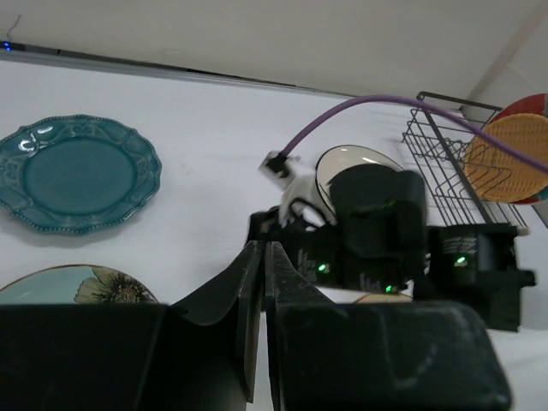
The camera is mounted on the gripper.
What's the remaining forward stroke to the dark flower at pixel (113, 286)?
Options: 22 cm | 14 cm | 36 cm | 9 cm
9 cm

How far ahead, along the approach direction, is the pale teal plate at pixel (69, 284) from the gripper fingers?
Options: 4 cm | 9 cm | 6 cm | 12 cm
9 cm

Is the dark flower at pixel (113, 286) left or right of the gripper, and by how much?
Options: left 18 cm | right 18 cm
left 18 cm

